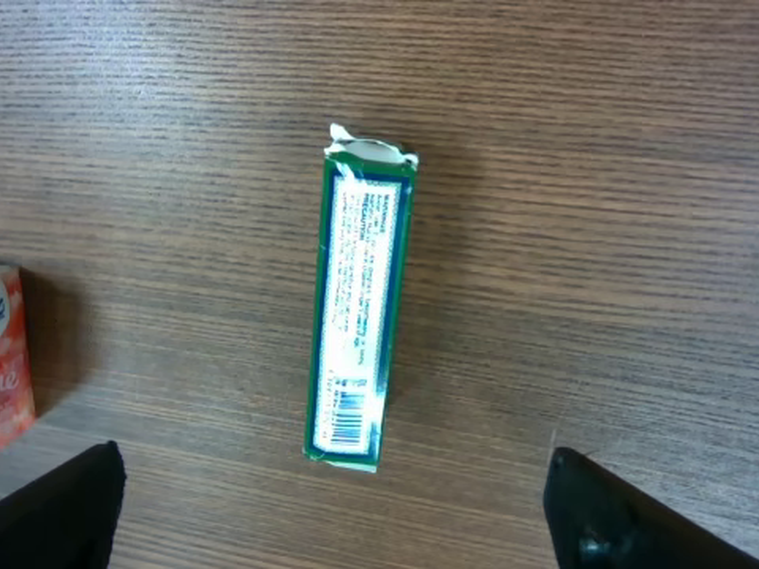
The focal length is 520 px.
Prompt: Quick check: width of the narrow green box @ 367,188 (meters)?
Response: 0.021 meters.

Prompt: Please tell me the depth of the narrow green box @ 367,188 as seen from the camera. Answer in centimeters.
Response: 12.3 centimeters.

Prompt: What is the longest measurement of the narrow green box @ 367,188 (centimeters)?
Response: 9.3 centimeters.

